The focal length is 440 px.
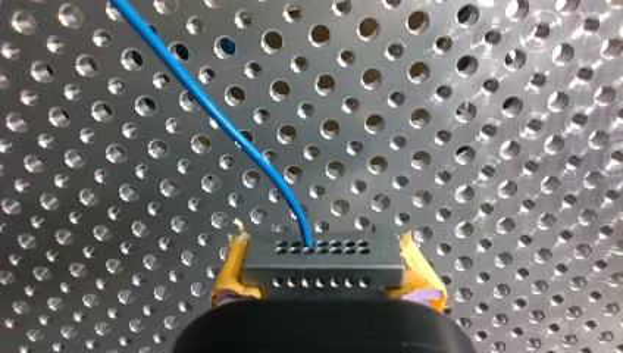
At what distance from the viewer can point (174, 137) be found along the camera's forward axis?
0.203 m

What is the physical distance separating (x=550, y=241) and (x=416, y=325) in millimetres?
179

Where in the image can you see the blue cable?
(213,111)

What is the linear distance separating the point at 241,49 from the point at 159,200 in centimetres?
8.4

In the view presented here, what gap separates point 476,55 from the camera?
187 millimetres

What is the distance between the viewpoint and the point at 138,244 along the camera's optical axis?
0.746ft

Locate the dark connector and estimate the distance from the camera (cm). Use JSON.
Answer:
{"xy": [323, 255], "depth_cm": 11.6}

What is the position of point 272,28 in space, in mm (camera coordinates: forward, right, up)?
(183, -17, 66)

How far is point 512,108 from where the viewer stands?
0.202 m

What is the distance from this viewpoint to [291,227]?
223 millimetres

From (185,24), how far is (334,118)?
73 millimetres

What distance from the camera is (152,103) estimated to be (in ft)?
0.667

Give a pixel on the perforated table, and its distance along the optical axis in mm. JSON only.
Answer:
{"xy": [476, 147], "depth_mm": 204}

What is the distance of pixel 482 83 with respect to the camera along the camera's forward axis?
0.630ft

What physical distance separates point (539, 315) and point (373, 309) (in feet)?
0.685

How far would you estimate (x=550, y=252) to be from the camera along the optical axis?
229 millimetres

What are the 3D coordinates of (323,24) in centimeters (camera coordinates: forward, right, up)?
(18.2, 0.4, 6.8)

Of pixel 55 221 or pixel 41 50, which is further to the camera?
pixel 55 221

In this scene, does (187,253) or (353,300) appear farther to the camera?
(187,253)

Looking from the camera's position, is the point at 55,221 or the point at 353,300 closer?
the point at 353,300
